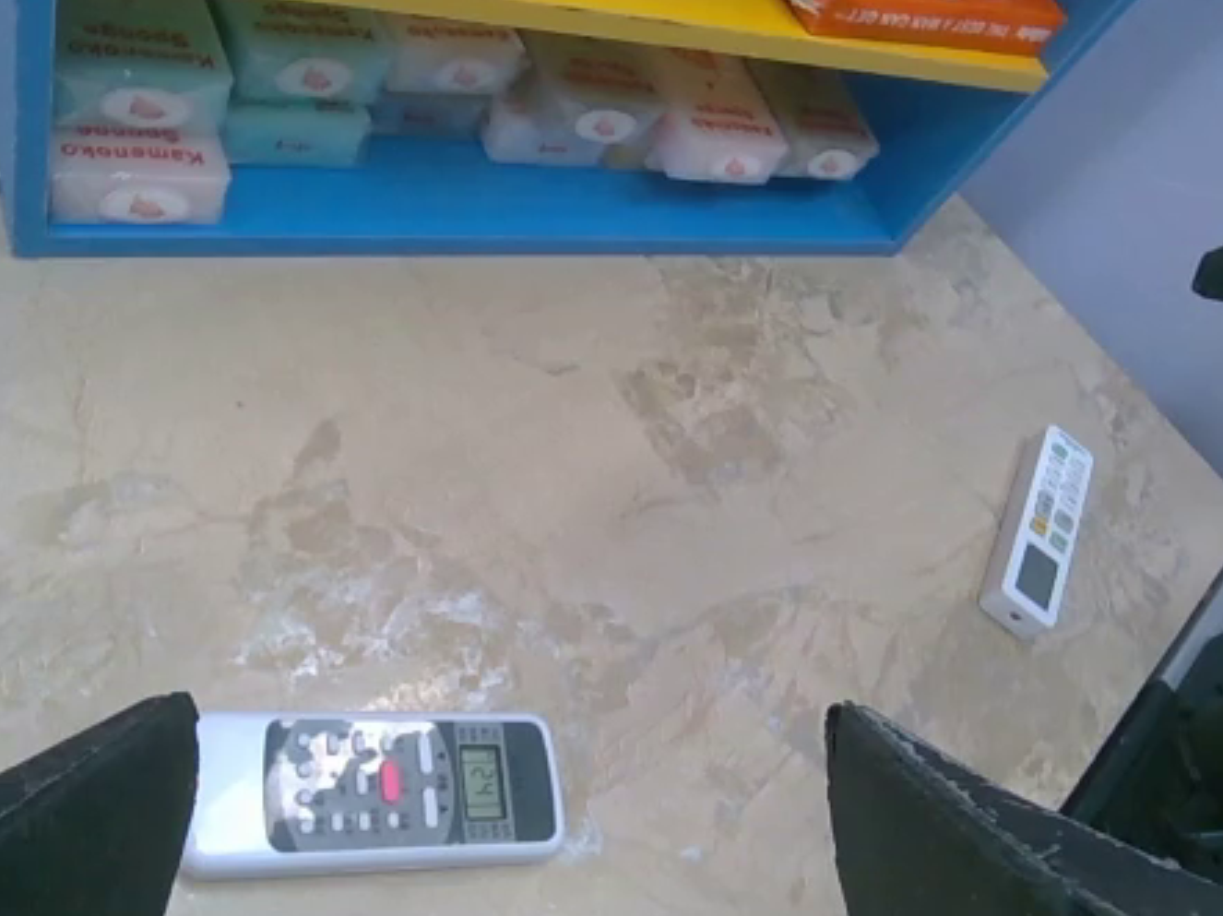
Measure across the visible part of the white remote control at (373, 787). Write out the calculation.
Actual span ≈ 5.2 cm
Endpoints: (373, 715), (373, 870)
Span in the image = 870 − 715 = 155 px
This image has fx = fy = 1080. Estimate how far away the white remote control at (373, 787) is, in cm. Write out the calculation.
Distance = focal length × actual span ÷ span in the image = 1080 × 5.2 ÷ 155 = 36.2 cm
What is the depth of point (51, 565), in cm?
37.3
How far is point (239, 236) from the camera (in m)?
0.462
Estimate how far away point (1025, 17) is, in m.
0.542
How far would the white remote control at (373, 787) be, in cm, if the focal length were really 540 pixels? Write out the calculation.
Distance = focal length × actual span ÷ span in the image = 540 × 5.2 ÷ 155 = 18.1 cm
